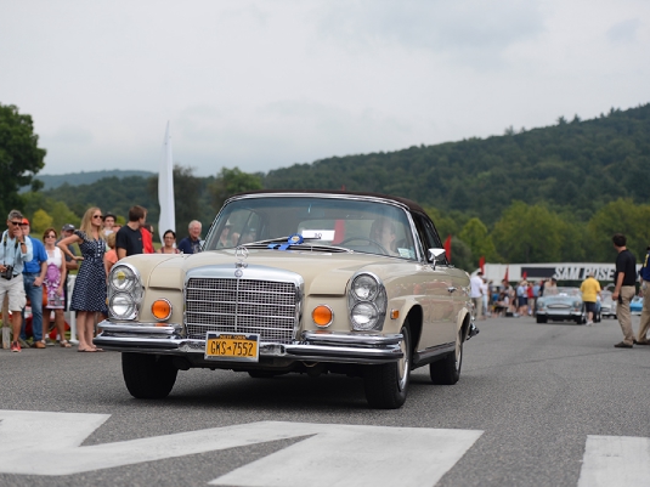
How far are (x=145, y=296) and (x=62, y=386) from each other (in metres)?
1.86

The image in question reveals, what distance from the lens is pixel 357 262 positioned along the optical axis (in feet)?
26.2

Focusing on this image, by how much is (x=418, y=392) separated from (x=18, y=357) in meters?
5.63

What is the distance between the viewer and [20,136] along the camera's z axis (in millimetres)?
79292

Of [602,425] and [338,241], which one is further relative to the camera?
[338,241]

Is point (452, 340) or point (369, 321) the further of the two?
point (452, 340)

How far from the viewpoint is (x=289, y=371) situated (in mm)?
7899

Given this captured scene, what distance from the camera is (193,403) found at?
8.10 m

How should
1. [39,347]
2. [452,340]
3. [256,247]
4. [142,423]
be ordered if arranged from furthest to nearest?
[39,347] → [452,340] → [256,247] → [142,423]

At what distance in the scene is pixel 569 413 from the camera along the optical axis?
26.3 ft

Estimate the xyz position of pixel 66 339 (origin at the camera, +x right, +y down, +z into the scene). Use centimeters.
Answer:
(-400, 148, 1587)

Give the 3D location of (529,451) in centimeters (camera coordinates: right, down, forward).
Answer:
(120, 123, 605)

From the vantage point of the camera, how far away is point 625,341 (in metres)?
19.2

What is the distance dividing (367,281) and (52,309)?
887 centimetres

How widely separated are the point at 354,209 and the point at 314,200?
0.37 metres

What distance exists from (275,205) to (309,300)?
1.73m

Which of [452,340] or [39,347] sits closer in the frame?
[452,340]

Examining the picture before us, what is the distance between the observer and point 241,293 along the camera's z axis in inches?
298

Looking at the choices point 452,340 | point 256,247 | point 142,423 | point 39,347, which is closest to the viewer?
point 142,423

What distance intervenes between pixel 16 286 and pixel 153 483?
990 cm

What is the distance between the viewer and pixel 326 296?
7.53 metres

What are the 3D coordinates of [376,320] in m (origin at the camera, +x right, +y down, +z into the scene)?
(0.37, 0.56, 7.50)

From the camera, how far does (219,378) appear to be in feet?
35.0
